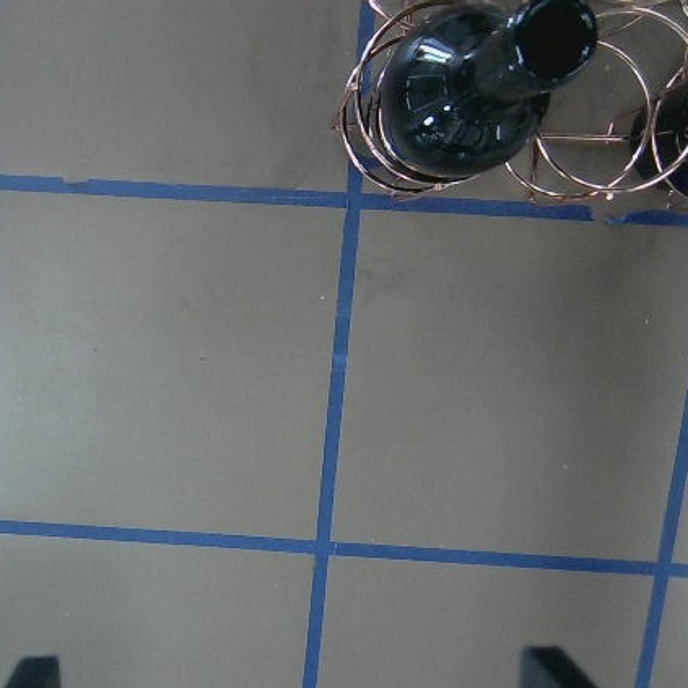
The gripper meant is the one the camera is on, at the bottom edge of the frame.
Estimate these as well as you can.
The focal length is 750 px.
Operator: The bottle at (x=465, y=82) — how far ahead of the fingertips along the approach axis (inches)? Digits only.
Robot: 5.6
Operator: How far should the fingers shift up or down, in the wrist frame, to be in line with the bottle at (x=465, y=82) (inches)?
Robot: 6.5 up
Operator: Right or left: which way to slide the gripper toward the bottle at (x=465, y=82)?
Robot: right
